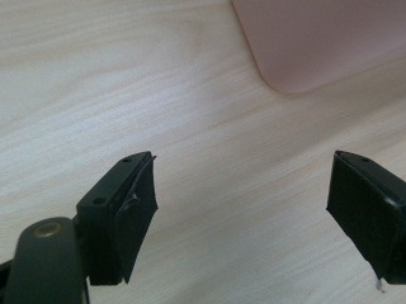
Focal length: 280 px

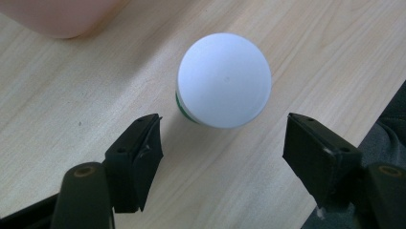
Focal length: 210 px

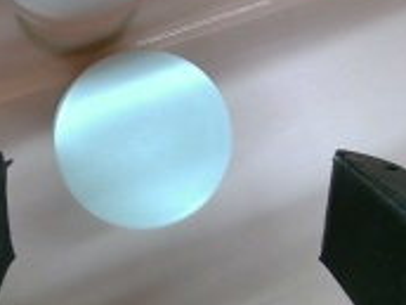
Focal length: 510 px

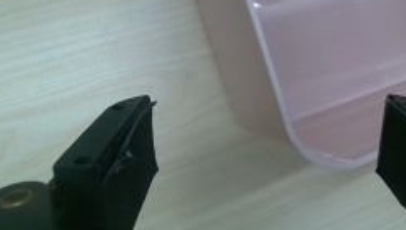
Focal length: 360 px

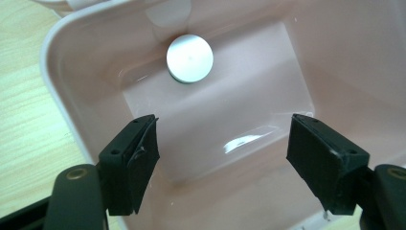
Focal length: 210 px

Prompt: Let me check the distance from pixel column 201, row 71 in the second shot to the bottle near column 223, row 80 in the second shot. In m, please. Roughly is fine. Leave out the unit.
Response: 0.01

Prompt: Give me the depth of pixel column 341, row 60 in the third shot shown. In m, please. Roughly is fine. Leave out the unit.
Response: 0.18

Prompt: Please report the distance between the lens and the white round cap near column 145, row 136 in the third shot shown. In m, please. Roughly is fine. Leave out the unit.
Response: 0.11

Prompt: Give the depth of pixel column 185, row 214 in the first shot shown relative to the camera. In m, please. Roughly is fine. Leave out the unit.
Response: 0.16

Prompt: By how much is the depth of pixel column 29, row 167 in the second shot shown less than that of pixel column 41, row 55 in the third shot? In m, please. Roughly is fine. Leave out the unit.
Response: 0.03

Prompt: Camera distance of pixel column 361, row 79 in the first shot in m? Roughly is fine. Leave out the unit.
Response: 0.19

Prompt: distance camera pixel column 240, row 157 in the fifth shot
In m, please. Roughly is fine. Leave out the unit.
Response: 0.25

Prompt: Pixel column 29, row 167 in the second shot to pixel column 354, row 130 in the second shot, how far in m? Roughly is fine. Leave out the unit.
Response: 0.22

